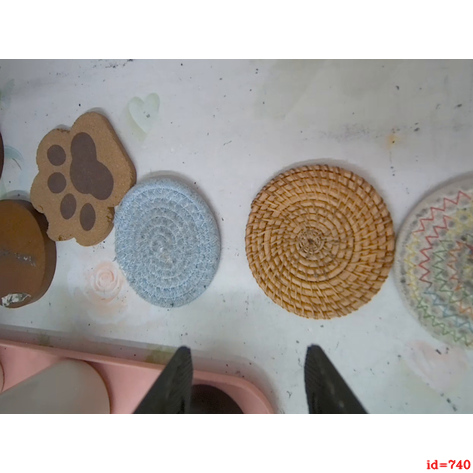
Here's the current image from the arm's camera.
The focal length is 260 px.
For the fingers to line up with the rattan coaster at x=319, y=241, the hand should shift 2.2 in to the right.
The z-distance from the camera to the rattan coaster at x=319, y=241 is 7.5 in.
